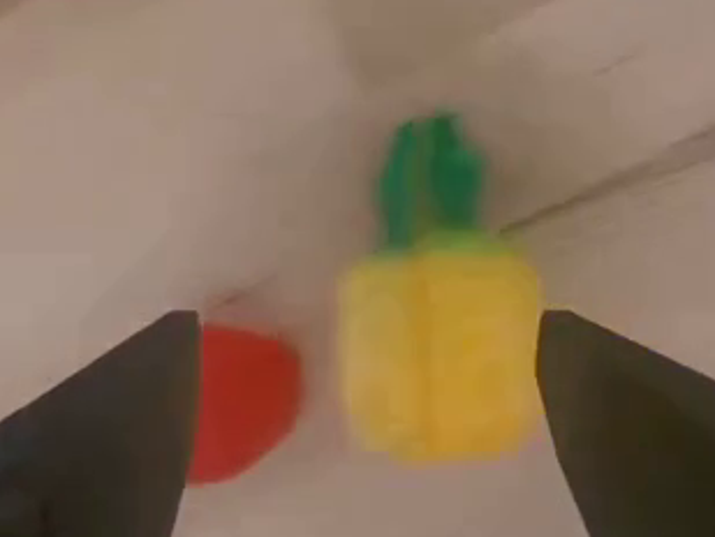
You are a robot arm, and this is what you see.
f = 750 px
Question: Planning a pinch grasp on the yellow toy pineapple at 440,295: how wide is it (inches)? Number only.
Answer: 1.7

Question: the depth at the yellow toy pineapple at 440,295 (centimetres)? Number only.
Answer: 16.2

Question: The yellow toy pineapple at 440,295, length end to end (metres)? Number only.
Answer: 0.078

